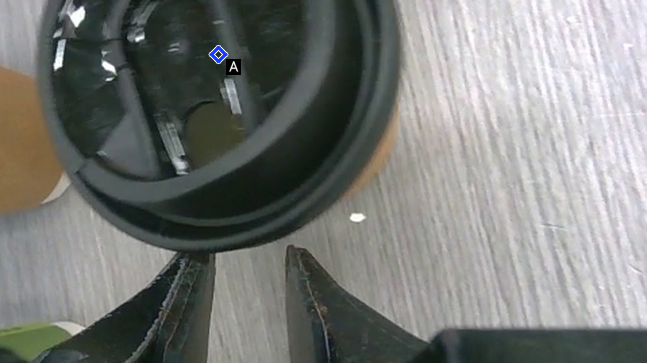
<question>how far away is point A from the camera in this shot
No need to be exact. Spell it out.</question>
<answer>eleven centimetres</answer>
